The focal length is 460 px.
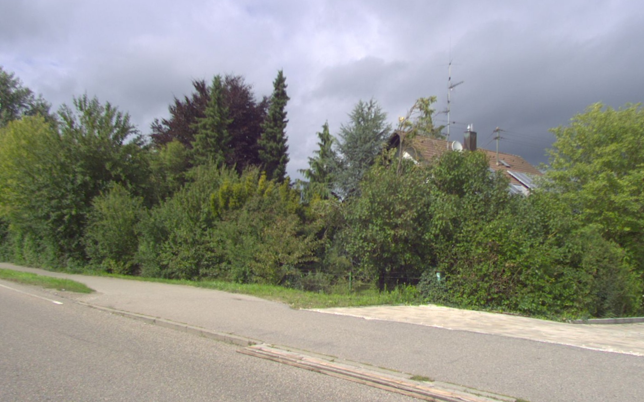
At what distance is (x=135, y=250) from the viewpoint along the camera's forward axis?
925 inches

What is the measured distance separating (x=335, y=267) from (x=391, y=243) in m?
7.69

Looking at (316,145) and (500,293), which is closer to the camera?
(500,293)

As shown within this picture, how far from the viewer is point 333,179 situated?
29691 millimetres

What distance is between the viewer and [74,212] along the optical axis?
77.8ft

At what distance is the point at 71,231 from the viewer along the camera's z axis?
25.5 m

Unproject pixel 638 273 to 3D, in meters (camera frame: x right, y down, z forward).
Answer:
(10.05, 2.24, 14.26)

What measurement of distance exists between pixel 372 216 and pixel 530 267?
4.14 m

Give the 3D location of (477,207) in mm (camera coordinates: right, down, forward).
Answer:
(4169, 182, 12206)

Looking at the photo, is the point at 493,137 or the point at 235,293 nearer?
the point at 235,293

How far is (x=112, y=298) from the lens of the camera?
10706mm

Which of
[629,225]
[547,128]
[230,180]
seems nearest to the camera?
[629,225]

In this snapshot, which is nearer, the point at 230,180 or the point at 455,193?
the point at 455,193

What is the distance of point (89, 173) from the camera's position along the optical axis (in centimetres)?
2594

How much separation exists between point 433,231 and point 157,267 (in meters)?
13.0

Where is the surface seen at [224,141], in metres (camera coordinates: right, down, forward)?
(-5.80, -3.42, 27.40)

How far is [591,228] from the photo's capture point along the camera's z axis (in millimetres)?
12919

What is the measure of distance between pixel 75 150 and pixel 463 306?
856 inches

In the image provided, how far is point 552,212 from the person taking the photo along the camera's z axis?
13061 millimetres

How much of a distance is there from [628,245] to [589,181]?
9.41 ft

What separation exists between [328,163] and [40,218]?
15.8 metres

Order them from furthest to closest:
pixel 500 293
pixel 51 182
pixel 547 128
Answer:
1. pixel 51 182
2. pixel 547 128
3. pixel 500 293

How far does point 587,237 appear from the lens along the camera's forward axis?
13.6 metres
